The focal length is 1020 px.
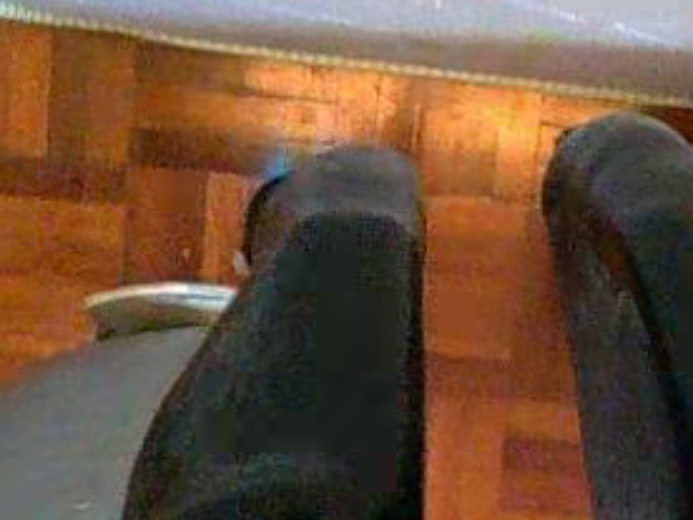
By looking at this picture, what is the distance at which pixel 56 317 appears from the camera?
67.8 centimetres

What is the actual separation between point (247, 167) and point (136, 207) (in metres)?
0.074

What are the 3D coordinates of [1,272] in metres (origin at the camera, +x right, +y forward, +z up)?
(-0.216, 0.676, -0.008)

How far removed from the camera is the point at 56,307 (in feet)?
2.222

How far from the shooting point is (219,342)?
0.074 m

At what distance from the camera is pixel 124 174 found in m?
0.659

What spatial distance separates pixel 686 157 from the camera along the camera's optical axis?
0.295ft

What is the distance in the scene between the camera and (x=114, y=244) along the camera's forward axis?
667mm

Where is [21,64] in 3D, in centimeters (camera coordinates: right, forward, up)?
(-19.7, 65.2, 12.1)

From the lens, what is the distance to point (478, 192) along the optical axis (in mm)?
653

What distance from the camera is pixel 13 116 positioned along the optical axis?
65.9cm

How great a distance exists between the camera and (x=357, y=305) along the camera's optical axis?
70mm

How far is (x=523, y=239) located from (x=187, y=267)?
217 mm

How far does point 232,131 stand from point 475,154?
0.154 metres

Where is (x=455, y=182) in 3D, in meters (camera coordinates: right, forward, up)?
(0.071, 0.652, 0.050)
